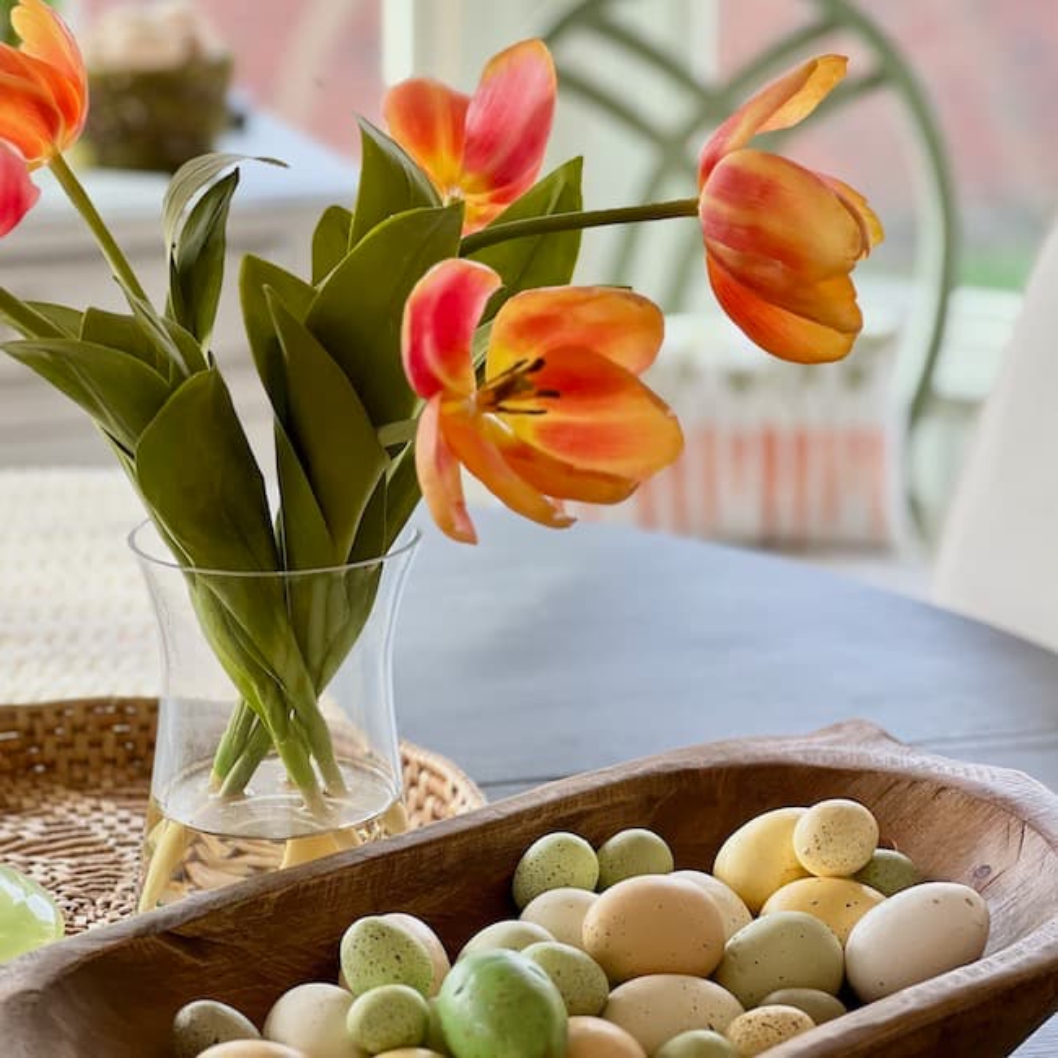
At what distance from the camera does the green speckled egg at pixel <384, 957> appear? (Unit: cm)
Roughly 113.7 centimeters from the viewpoint.
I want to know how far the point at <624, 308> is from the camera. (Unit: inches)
Looks like 43.6 inches.
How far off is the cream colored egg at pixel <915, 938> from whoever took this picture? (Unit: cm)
The cream colored egg at pixel <915, 938> sits about 115.8 centimeters away.
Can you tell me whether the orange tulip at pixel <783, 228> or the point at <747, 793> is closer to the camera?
The orange tulip at pixel <783, 228>, by the look of it.
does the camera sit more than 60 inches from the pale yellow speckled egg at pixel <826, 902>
No.
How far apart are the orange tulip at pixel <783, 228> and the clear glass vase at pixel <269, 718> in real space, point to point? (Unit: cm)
About 33.0 centimeters apart.
